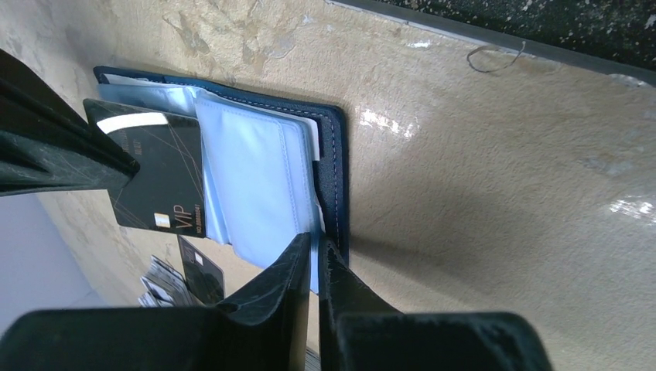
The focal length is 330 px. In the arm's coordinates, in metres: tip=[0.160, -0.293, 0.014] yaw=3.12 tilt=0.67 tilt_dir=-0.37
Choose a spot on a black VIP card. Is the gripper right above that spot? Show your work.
Black VIP card: pixel (158, 204)
Where the gripper would land: (326, 233)
Offset right in the image ~ -0.098 m
Offset up in the image ~ -0.012 m (as if seen from straight overhead; perspective puts the point's pixel above the landing spot)
Image right, in the arm's axes = (cos(yaw), sin(yaw)) = (cos(3.12), sin(3.12)) = (-1.000, 0.022)
Image up, in the arm's axes = (-sin(yaw), cos(yaw)) = (-0.022, -1.000)
Move = offset right * image right + offset up * image up = -0.098 * (-1.000, 0.022) + (-0.012) * (-0.022, -1.000) = (0.098, 0.010) m
Goal = tip + move = (0.160, -0.293) + (0.098, 0.010) = (0.258, -0.283) m
Distance to move = sqrt(0.098**2 + 0.010**2) = 0.099 m
Lined up (within 0.02 m)? 0.099 >= 0.02, so no
